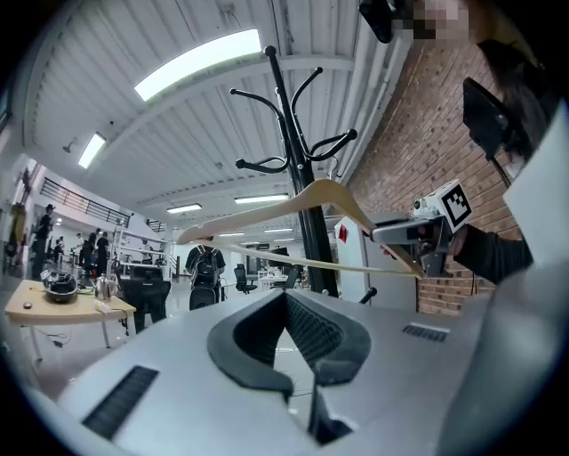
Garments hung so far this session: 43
Depth-wise, which is further back, the spot at column 292, row 150 or the spot at pixel column 238, row 114? spot at pixel column 238, row 114
What depth would a depth sensor at the camera report for the spot at pixel column 351, row 257 (metres)? Leave out the unit. 1.07
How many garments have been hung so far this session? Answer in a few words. 43 garments
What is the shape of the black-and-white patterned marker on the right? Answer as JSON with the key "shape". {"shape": "square"}
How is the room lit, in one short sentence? The room is brightly lit by long white ceiling lights.
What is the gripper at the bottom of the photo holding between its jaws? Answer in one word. Nothing
